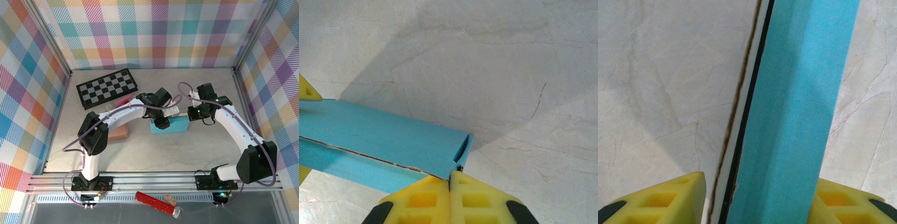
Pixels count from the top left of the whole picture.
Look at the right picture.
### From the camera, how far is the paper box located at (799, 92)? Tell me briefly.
Depth: 0.055 m.

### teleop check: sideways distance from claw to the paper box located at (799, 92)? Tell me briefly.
Around 0.015 m to the right.

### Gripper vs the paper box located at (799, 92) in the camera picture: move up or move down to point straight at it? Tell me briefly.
That's a move up.

